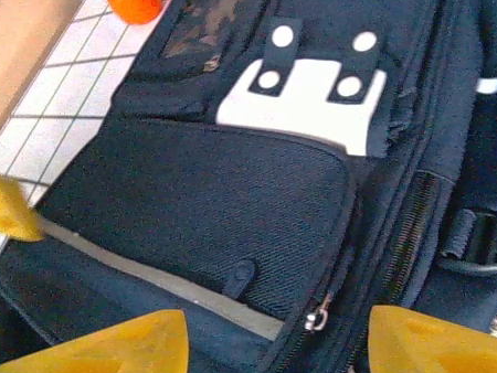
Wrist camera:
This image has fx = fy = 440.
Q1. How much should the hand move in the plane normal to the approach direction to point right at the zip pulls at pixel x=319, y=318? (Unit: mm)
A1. right: 21 mm; down: 72 mm

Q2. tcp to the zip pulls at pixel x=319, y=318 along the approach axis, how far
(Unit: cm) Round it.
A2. 7 cm

